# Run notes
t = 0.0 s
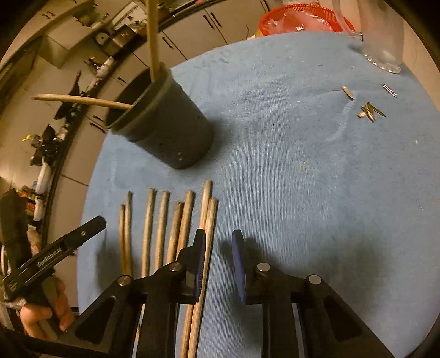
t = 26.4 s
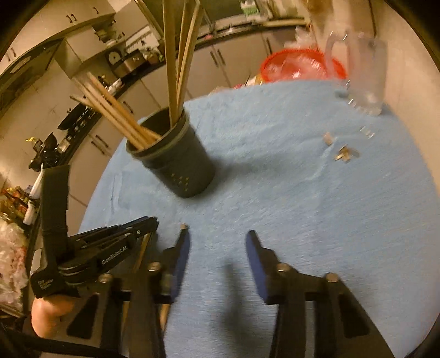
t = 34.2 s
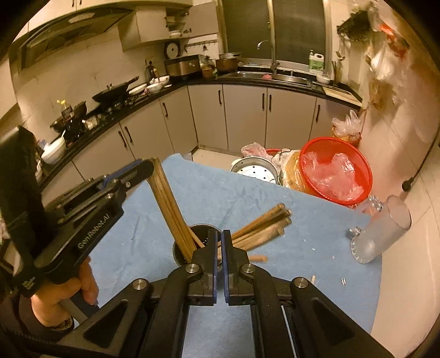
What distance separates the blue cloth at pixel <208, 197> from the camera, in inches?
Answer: 16.7 inches
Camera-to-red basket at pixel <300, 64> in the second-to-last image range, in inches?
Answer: 16.1 inches
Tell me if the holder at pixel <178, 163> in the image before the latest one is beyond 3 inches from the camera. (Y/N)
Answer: Y
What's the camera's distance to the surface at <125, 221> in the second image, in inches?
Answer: 10.0 inches
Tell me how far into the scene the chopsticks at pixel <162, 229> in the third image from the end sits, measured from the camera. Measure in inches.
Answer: 7.0 inches
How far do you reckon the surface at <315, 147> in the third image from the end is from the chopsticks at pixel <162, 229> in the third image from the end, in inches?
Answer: 7.0 inches
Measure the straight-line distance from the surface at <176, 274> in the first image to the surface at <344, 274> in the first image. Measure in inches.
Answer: 4.8 inches
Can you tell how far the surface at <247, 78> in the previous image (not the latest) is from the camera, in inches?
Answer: 43.8 inches
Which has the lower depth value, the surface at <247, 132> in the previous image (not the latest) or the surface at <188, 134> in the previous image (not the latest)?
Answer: the surface at <188, 134> in the previous image (not the latest)
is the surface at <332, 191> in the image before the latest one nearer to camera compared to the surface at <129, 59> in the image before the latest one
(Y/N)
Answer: Y
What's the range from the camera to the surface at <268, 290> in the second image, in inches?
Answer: 2.6 inches
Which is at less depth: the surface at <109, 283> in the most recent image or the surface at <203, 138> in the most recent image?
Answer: the surface at <109, 283> in the most recent image
